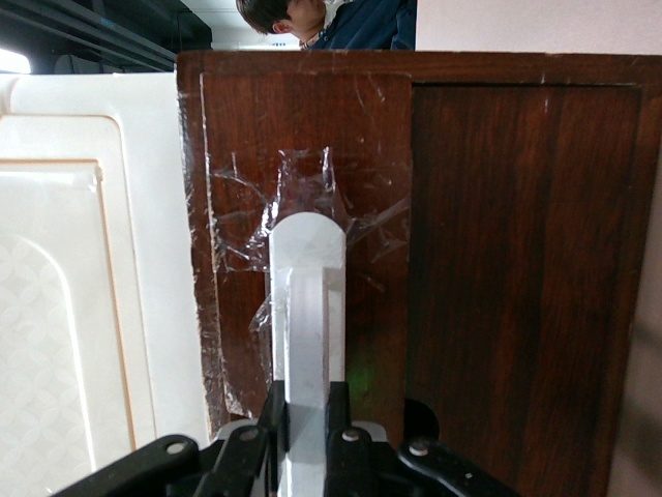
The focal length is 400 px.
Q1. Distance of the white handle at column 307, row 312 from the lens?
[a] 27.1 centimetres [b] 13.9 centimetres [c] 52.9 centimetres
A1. [b] 13.9 centimetres

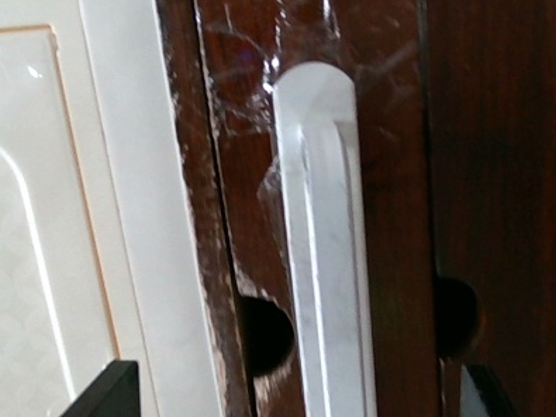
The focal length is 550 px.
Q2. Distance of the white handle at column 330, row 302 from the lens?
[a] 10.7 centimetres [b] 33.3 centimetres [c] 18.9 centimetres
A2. [c] 18.9 centimetres

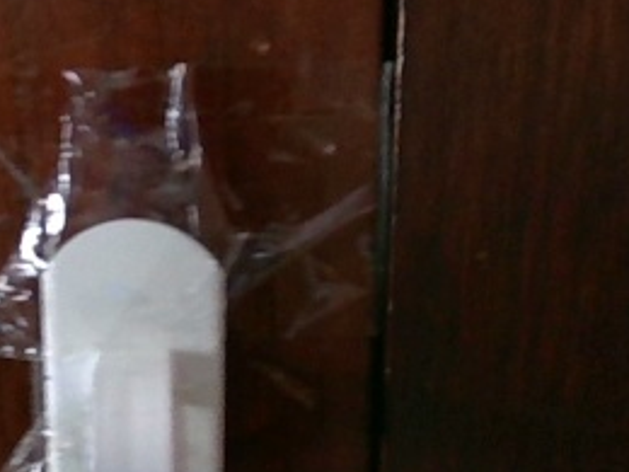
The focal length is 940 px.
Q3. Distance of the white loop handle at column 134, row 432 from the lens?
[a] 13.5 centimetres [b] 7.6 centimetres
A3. [a] 13.5 centimetres

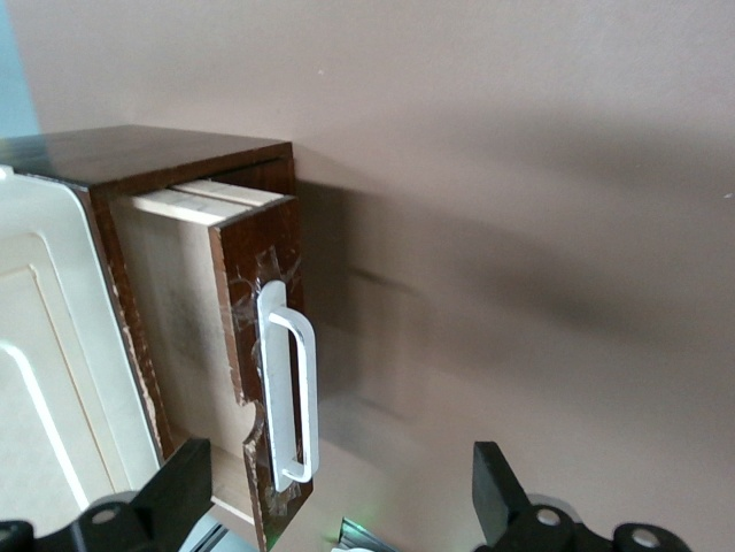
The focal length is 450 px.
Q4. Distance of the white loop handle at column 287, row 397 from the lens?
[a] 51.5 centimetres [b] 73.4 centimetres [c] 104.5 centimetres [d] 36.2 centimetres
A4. [d] 36.2 centimetres

